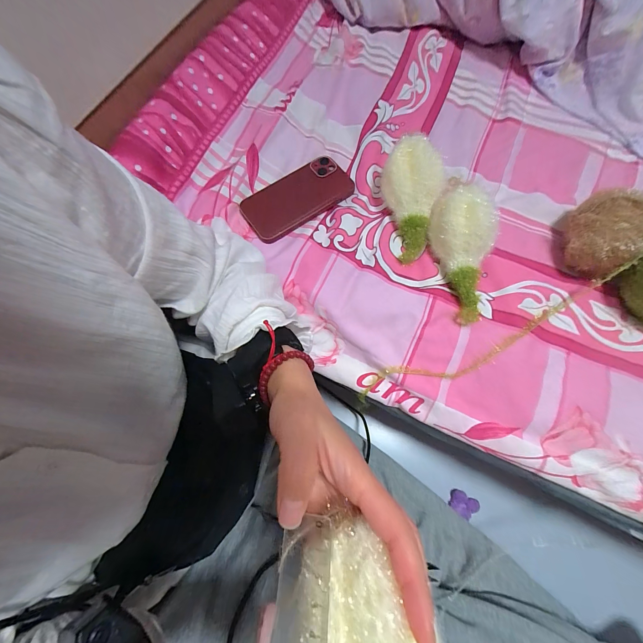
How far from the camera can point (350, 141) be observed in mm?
392

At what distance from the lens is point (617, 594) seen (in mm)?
449

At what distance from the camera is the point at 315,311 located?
34.3cm

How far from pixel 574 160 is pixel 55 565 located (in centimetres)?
72.2

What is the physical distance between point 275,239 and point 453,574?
49.5cm

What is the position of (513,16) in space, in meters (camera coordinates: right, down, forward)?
(0.282, -0.448, 0.414)

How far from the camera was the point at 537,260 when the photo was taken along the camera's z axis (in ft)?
1.169

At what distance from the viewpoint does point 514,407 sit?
0.317 meters

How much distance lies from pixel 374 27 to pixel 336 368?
557 mm

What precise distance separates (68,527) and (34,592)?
0.066m

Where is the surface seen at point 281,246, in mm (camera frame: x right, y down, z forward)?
(-50, -94, 354)

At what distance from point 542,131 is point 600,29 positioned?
141 mm

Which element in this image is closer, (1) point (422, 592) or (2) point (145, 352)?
(1) point (422, 592)

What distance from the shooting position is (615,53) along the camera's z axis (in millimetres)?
400

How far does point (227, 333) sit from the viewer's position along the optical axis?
25.9 centimetres

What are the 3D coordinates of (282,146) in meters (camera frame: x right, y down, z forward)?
(-0.053, -0.234, 0.377)

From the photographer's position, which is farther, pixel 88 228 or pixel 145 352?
pixel 145 352

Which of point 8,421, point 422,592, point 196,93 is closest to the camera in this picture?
point 422,592

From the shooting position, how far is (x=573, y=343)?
1.070 ft

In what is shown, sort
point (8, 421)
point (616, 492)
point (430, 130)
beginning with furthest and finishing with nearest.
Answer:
point (430, 130) → point (616, 492) → point (8, 421)

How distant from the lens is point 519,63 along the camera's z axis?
17.96 inches

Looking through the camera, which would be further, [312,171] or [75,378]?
[312,171]

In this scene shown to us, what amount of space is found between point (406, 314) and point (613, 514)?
30.7 cm
